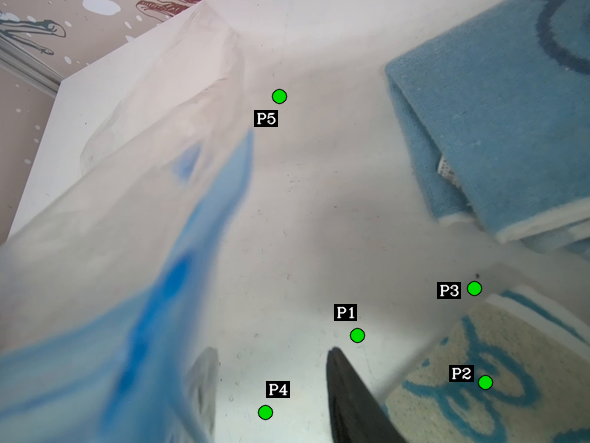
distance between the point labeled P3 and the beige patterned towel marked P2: 49 mm
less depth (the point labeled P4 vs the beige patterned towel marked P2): the beige patterned towel marked P2
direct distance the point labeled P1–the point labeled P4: 86 mm
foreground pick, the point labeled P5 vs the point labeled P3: the point labeled P3
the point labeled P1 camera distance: 171 mm
